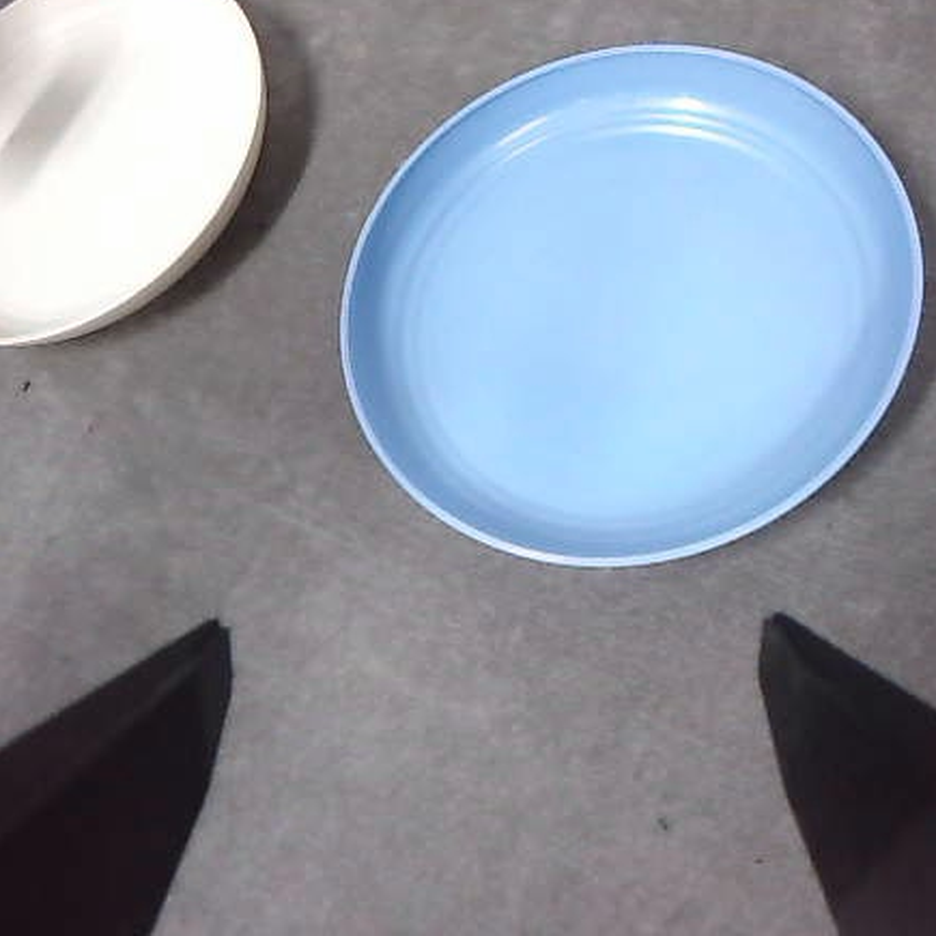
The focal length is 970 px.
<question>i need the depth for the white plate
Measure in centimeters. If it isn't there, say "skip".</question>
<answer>About 46.1 cm</answer>
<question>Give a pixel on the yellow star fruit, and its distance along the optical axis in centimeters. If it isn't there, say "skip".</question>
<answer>skip</answer>
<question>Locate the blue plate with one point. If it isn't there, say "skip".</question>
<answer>x=633, y=300</answer>
